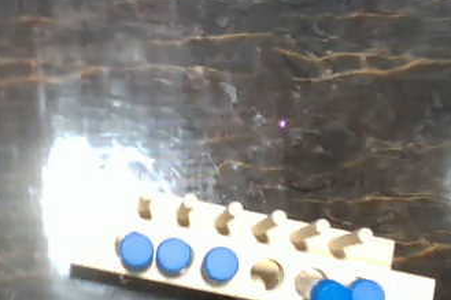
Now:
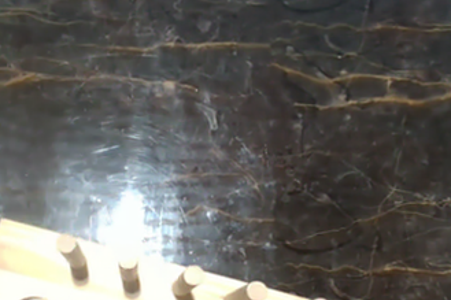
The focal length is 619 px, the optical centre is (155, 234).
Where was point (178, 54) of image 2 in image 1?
[205, 44]
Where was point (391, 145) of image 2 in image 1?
[367, 106]
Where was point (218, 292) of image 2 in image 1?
[248, 223]
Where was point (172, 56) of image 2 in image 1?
[200, 47]
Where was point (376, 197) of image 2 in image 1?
[357, 146]
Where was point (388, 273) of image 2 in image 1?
[368, 202]
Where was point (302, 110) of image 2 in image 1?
[299, 83]
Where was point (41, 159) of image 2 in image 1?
[108, 133]
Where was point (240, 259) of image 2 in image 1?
[260, 199]
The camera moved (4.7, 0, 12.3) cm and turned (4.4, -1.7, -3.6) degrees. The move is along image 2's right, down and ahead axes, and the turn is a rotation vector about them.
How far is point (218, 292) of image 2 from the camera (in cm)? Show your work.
Same point in image 1: (248, 223)
Lens distortion: small
With the camera's turn undone = (248, 223) rotated by (-4.4, 1.7, 3.6) degrees = (266, 277)
Shift in x = 266 - 218 = 48 px
Pixels from centre = 266 - 155 = 111 px
Depth = (focal length * move right - pixels from centre * move ahead) / shift = (619 * 4.7 - 111 * 12.3) / 48 = (2909.3 - 1365.3) / 48 = 1544 / 48 = 32.2 cm
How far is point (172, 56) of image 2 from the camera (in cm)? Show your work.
Same point in image 1: (200, 47)
Lens distortion: small
With the camera's turn undone = (200, 47) rotated by (-4.4, 1.7, 3.6) degrees = (227, 101)
Shift in x = 227 - 172 = 55 px
Pixels from centre = 227 - 155 = 72 px
Depth = (focal length * move right - pixels from centre * move ahead) / shift = (619 * 4.7 - 72 * 12.3) / 55 = (2909.3 - 885.6) / 55 = 2023.7 / 55 = 36.8 cm
